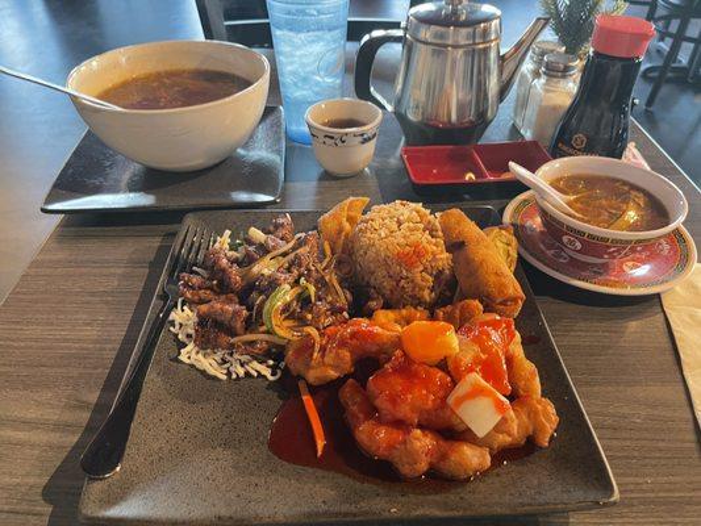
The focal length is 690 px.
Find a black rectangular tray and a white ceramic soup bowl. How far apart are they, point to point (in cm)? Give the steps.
Black rectangular tray: pixel (172, 188), depth ≈ 60.1 cm
White ceramic soup bowl: pixel (174, 125), depth ≈ 55.6 cm
Offset in the image plane ≈ 4.8 cm
Depth offset = 60.1 − 55.6 = 4.5 cm
Straight-line distance = √(offset in the image plane² + depth offset²) = √(4.8² + 4.5²) = 6.6 cm
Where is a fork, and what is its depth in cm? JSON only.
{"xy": [128, 399], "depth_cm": 42.9}
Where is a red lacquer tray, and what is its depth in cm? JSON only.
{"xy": [470, 162], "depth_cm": 63.0}
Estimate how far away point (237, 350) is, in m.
0.461
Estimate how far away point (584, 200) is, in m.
0.534
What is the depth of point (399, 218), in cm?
50.2
